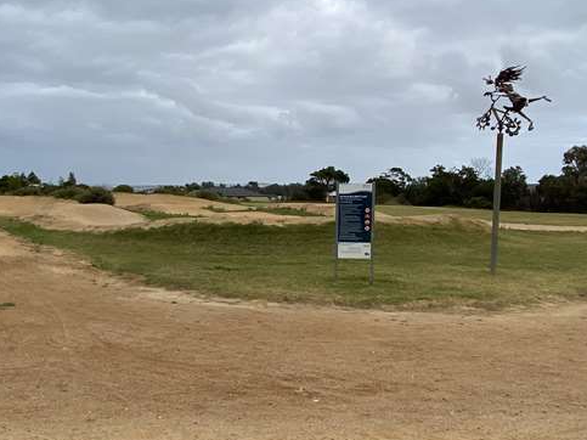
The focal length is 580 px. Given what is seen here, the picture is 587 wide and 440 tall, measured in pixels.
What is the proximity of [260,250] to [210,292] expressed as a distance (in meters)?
8.66

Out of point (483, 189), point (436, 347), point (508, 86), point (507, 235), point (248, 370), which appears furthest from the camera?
point (483, 189)

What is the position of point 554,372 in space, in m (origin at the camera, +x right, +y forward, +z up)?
(2.69, 6.37, -1.60)

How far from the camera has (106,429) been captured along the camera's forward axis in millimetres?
4374

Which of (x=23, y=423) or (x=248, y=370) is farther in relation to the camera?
(x=248, y=370)

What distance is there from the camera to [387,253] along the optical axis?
1918 cm

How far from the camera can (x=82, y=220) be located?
1236 inches

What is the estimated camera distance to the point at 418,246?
21565 mm

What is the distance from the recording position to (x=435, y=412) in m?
5.01

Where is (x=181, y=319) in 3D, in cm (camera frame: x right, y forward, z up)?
(-170, 867, -150)

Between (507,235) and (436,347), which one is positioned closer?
(436,347)

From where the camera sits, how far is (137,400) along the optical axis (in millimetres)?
5081

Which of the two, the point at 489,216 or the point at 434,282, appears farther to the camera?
the point at 489,216

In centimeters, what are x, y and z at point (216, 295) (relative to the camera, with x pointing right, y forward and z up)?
(-142, 1064, -141)

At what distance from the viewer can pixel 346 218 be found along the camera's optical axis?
40.5 feet

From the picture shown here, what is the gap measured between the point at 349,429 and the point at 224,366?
2.03 m

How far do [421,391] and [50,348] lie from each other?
4.34 m

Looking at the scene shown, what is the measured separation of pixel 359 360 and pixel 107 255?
42.2 ft

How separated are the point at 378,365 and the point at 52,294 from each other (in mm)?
6905

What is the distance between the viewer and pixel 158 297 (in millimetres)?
10541

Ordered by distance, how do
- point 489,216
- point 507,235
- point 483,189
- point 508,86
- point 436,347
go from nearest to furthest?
1. point 436,347
2. point 508,86
3. point 507,235
4. point 489,216
5. point 483,189

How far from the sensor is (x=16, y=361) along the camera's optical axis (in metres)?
6.23

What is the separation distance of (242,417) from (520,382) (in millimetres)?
2896
